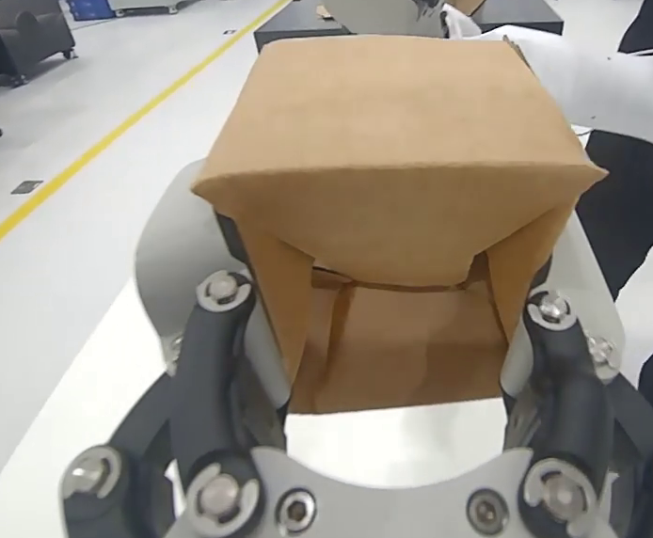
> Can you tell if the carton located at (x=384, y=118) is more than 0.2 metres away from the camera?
no
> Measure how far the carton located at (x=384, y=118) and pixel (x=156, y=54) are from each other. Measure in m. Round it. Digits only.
4.5
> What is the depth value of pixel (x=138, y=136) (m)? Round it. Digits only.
2.7
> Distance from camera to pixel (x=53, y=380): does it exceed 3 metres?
no
